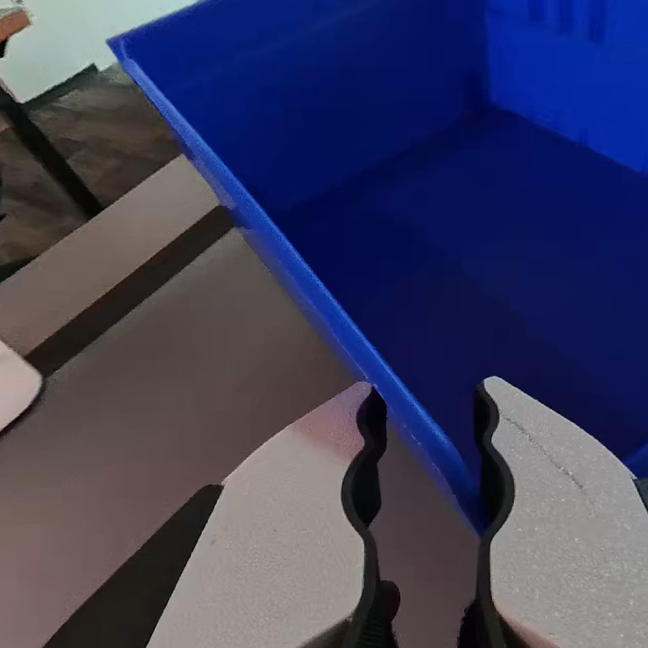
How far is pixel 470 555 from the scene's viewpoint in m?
0.199

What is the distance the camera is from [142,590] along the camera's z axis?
0.075m

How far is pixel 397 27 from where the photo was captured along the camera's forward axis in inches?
13.11

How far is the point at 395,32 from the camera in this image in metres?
0.334

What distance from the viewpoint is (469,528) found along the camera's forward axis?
0.207 meters

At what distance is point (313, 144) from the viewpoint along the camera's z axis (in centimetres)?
34.5

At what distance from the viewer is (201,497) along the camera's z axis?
0.092 m

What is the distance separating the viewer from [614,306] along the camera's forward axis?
224mm

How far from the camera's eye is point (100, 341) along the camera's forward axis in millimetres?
438
